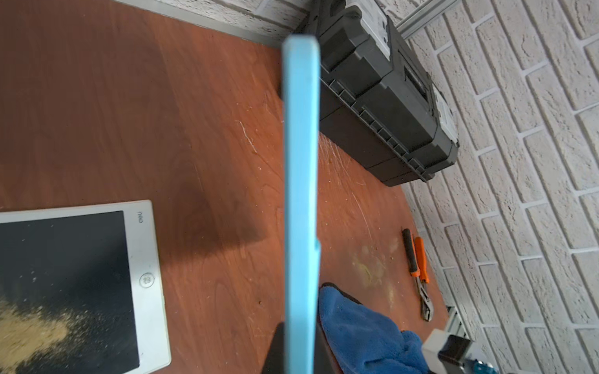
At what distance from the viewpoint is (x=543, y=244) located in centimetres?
60.8

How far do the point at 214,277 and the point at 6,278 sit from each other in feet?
0.567

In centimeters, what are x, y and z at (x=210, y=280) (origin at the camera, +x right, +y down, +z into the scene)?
(-10.5, 10.2, 31.3)

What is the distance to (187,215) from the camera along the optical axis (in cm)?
31.6

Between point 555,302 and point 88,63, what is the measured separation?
0.959m

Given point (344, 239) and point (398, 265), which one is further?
point (398, 265)

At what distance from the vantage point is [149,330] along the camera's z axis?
0.259 m

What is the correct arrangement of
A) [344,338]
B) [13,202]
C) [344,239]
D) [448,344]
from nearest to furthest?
[13,202], [448,344], [344,338], [344,239]

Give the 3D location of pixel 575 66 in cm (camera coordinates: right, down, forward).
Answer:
(55.7, -22.8, 53.0)

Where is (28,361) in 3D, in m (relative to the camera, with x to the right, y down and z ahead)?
(-0.207, 0.125, 0.203)

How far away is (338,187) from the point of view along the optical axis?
53.8 cm

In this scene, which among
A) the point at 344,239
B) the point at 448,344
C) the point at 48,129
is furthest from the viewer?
the point at 344,239

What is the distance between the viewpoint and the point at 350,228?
0.526m

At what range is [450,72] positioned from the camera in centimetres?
67.2

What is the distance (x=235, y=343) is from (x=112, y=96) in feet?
0.990

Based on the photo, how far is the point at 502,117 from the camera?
619 millimetres

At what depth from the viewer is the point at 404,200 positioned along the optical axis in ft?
2.433

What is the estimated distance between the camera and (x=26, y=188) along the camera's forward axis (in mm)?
229

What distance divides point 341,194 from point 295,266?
485mm

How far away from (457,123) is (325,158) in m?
0.397

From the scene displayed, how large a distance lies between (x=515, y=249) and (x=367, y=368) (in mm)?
534

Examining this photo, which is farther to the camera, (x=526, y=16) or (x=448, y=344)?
(x=526, y=16)

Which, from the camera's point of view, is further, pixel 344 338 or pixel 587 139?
pixel 587 139
